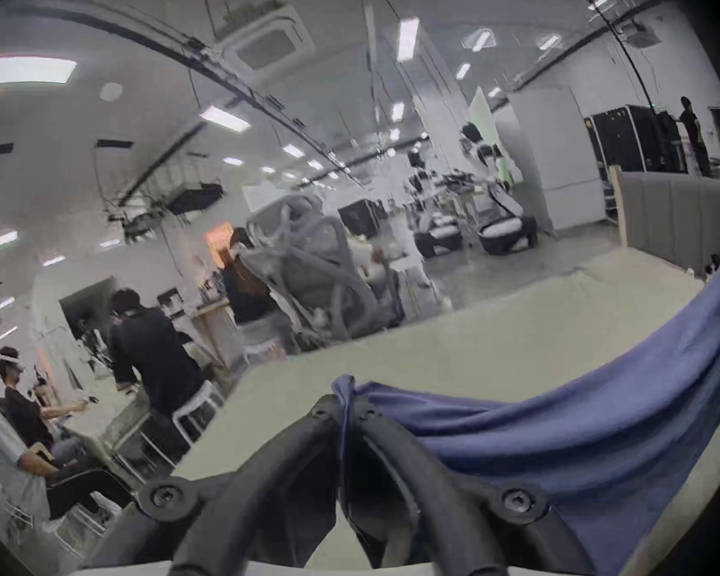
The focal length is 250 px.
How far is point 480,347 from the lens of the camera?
697 mm

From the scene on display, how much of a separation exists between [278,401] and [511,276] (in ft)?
7.31

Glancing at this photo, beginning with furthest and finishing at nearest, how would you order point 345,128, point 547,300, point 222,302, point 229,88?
point 345,128 > point 229,88 > point 222,302 > point 547,300

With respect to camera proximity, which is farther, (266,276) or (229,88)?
(229,88)

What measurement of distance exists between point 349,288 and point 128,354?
3.930 ft

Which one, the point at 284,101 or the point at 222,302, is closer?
the point at 222,302

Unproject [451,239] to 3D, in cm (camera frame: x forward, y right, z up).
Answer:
(343.5, 134.0, 70.6)

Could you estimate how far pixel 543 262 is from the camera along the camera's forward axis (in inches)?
80.66

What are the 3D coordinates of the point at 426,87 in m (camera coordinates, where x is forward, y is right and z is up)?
(4.324, 1.591, 4.516)

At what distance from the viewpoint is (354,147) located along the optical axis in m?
6.57

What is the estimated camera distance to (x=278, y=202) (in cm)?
90.1

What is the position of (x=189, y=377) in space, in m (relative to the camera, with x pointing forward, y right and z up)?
(1.095, -0.930, -0.493)

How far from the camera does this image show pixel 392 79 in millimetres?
4878

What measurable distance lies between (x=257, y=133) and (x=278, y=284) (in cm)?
657.7

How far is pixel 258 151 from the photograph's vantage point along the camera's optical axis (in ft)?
20.43

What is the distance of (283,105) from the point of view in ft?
17.26

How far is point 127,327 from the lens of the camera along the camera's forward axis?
2.941ft

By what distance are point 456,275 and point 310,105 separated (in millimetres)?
6138

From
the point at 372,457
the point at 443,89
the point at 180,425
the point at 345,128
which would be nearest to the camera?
the point at 372,457

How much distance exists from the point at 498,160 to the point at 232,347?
364.7cm

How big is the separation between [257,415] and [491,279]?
2.26 meters

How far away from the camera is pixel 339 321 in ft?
3.75

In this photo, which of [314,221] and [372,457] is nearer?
[372,457]
